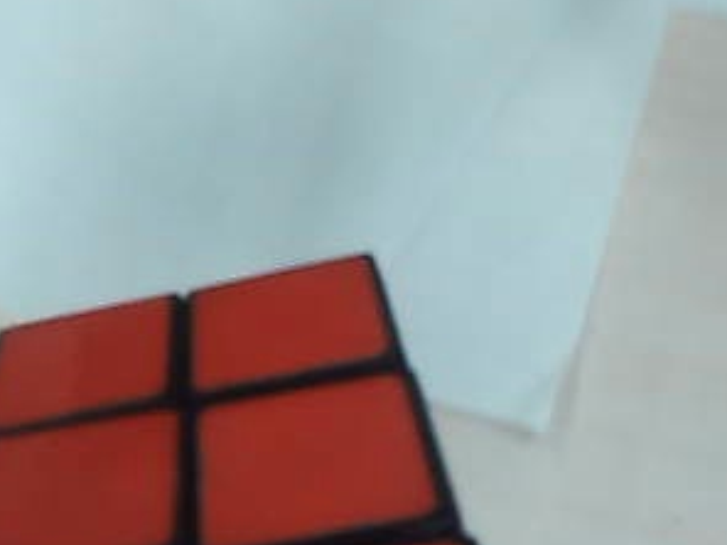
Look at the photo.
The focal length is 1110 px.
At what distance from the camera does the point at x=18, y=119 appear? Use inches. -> 12.3 inches.
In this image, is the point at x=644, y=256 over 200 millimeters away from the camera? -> Yes.
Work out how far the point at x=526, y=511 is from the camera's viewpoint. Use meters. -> 0.266 meters.
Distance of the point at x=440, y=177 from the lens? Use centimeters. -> 28.0 centimeters.
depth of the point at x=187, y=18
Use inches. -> 11.9 inches.
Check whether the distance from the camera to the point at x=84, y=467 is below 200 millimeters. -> Yes.
